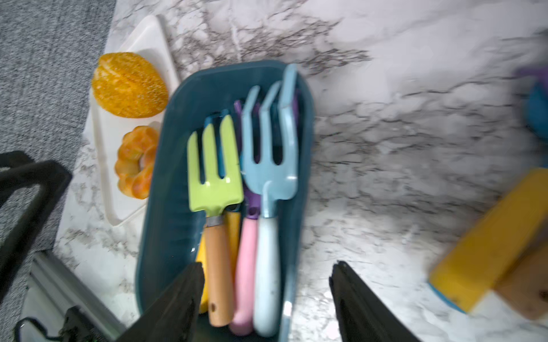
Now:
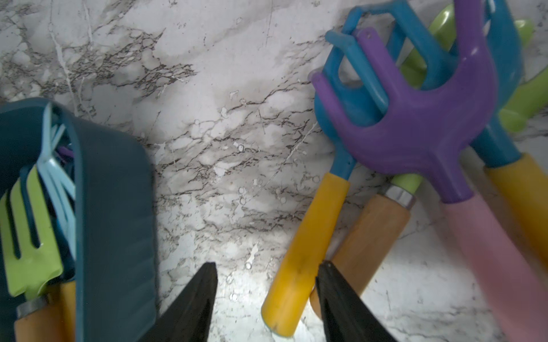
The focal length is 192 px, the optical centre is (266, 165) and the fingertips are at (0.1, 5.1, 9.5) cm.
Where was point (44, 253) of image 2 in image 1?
[227, 184]
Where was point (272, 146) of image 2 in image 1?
[452, 134]
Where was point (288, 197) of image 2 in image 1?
[464, 185]
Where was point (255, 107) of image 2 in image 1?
[436, 95]
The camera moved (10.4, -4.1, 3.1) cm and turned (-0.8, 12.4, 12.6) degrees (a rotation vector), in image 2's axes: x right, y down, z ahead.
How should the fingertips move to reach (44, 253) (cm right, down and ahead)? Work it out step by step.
Same point in image 1: (227, 184)
Lens distortion: small
Corrected for the turn = (227, 184) rotated by (0.8, -12.4, -12.6) degrees = (187, 196)
Parallax in x = 187 - 44 = 143 px
Pixels from centre = 187 - 266 = -79 px
Depth = (focal length · move right - pixels from centre · move ahead) / parallax = (192 · 10.4 - (-79) · 3.1) / 143 = (1996.8 - (-244.9)) / 143 = 2241.7 / 143 = 15.7 cm
Right of the camera ≈ -18.2 cm
Down from the camera ≈ 6.8 cm
From the fingertips = (right, down, depth) - fingertips = (-18.2, 6.8, 15.7) - (0.1, 5.1, 9.5) = (-18.3, 1.7, 6.2) cm
Between the fingers? no
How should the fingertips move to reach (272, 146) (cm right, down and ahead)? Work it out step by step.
Same point in image 1: (452, 134)
Lens distortion: small
Corrected for the turn = (452, 134) rotated by (0.8, -12.4, -12.6) degrees = (376, 106)
Parallax in x = 376 - 272 = 104 px
Pixels from centre = 376 - 266 = 110 px
Depth = (focal length · move right - pixels from centre · move ahead) / parallax = (192 · 10.4 - 110 · 3.1) / 104 = (1996.8 - 341) / 104 = 1655.8 / 104 = 15.9 cm
Right of the camera = (x - centre x) · depth / focal length = (272 - 266) · 15.9 / 192 = 0.5 cm
Down from the camera = (y - centre y) · depth / focal length = (146 - 165) · 15.9 / 192 = -1.6 cm
From the fingertips = (right, down, depth) - fingertips = (0.5, -1.6, 15.9) - (0.1, 5.1, 9.5) = (0.4, -6.7, 6.4) cm
Between the fingers? no
